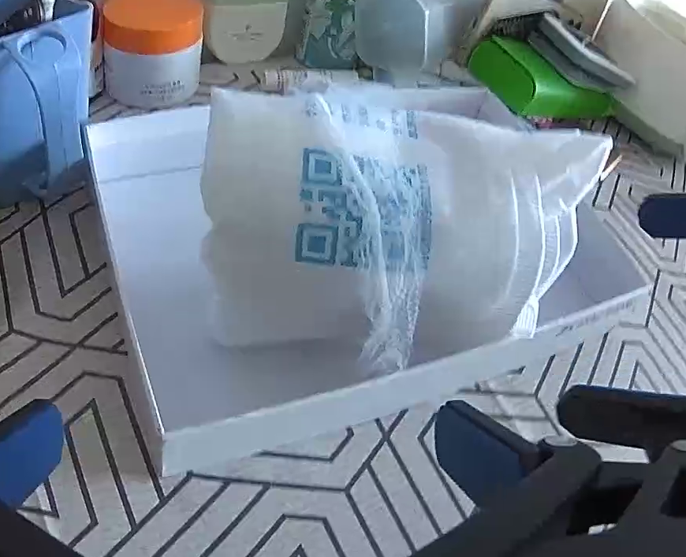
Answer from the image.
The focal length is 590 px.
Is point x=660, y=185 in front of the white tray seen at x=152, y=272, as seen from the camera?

No

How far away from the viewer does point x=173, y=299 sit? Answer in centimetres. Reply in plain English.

The camera is separated from point x=173, y=299 by 26.7 centimetres.

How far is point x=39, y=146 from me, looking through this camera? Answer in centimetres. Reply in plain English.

Seen from the camera, point x=39, y=146 lies at a depth of 24.2 centimetres.

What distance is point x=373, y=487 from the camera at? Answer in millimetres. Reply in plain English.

Point x=373, y=487 is at a depth of 234 millimetres.

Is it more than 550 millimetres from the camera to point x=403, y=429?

No

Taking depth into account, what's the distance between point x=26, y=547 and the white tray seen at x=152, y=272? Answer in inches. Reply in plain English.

The direct distance between point x=26, y=547 and the white tray seen at x=152, y=272 works out to 8.8 inches.

